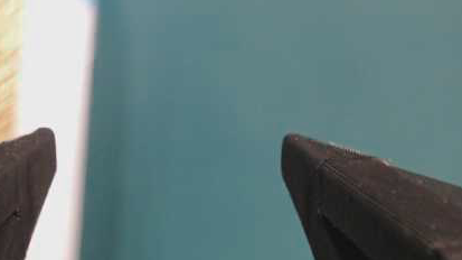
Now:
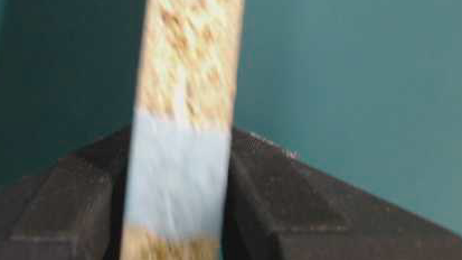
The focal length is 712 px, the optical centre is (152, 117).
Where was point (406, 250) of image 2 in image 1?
on the gripper
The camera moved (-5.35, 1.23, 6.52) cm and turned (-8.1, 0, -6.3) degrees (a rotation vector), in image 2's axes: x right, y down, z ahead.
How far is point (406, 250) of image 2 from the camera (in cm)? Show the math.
Match in image 1: it moves with the camera, so can't triangulate
Estimated depth ~ 7.5 cm
